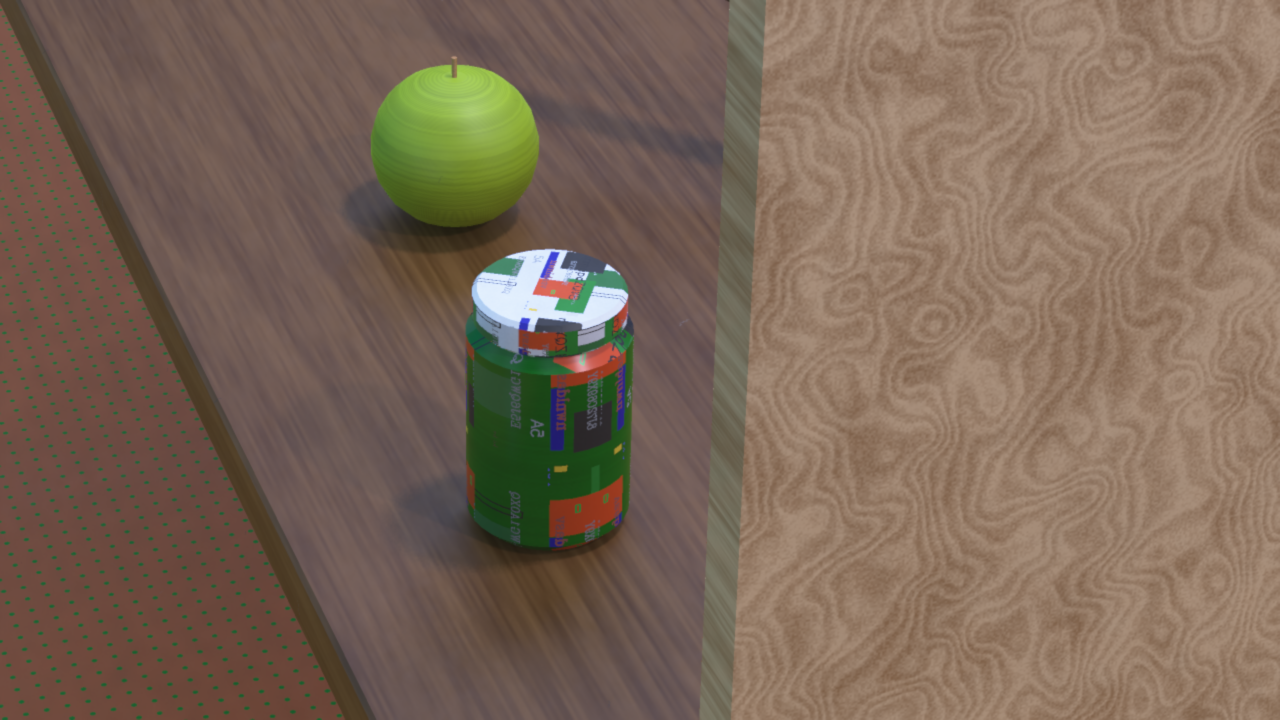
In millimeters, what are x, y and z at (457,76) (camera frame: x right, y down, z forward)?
(-86, -134, 1544)

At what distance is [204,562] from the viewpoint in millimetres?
2421

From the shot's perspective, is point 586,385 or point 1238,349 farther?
point 586,385

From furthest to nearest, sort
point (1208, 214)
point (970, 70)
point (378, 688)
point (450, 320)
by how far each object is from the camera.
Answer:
point (450, 320) > point (378, 688) > point (1208, 214) > point (970, 70)

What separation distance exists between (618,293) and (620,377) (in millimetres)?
34

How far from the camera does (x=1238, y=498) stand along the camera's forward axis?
84.7 centimetres

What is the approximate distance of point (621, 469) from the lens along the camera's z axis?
134.5 cm

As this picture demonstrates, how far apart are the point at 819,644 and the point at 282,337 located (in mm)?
701

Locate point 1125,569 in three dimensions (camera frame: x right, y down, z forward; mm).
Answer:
(125, 54, 845)

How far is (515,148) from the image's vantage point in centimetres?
153.8

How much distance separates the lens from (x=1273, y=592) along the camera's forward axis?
87.0cm

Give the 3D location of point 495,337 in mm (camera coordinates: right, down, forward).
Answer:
(-57, -9, 1301)

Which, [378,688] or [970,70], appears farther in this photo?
[378,688]

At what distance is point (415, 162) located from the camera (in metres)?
1.529

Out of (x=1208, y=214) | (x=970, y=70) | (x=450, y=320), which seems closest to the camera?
(x=970, y=70)

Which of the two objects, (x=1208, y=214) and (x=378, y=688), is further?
(x=378, y=688)

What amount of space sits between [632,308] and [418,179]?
0.388ft

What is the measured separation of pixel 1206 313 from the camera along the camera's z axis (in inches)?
31.87

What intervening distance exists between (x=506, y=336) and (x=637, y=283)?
0.242 m

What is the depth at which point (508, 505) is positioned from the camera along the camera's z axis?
1.337 m

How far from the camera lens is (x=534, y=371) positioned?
1298mm

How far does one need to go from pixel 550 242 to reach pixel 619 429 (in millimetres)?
248

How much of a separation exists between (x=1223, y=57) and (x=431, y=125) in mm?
793
